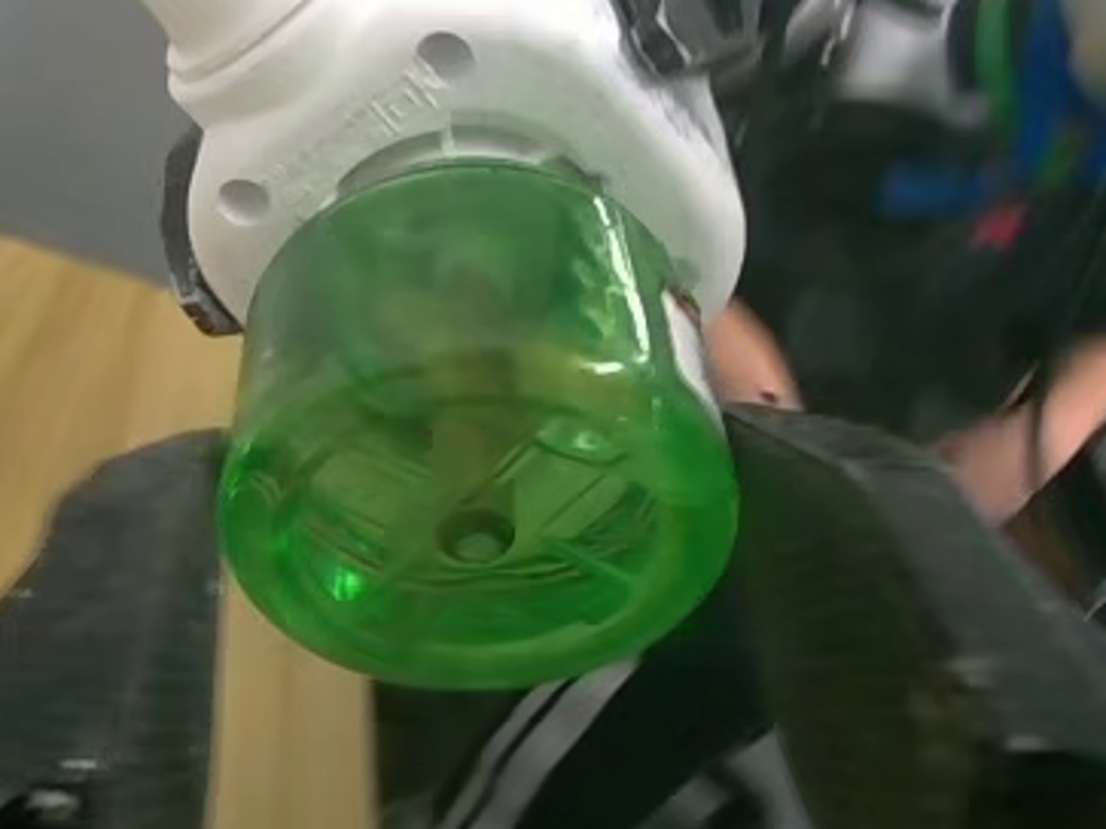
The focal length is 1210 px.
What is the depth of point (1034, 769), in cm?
6.1
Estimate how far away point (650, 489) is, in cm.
9.8
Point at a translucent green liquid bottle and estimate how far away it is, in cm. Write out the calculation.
Pixel: (482, 480)
Edge pixels: (393, 179), (523, 684)
Size in the image = sqrt((523 - 393)^2 + (684 - 179)^2) = 521 px
Actual size ≈ 4.7 cm
Depth = focal length * actual size / size in the image = 1210 * 4.7 / 521 = 10.9 cm
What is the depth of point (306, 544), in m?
0.104
